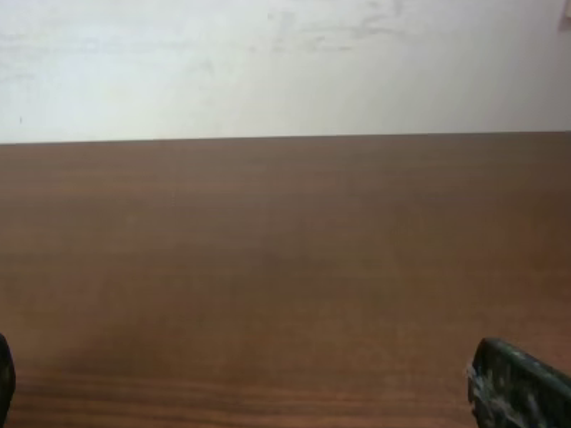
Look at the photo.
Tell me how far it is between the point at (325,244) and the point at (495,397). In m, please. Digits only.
0.330
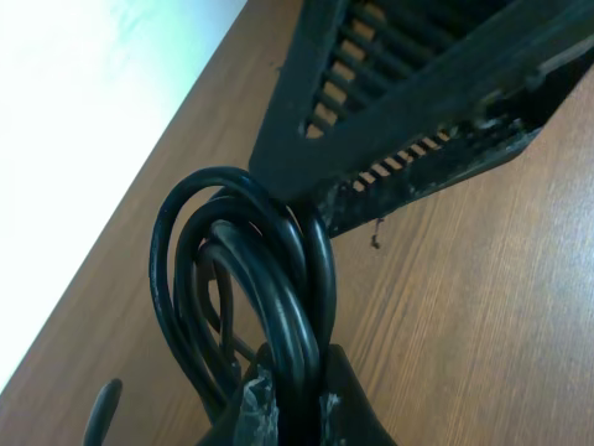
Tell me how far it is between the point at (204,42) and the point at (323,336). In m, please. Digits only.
0.673
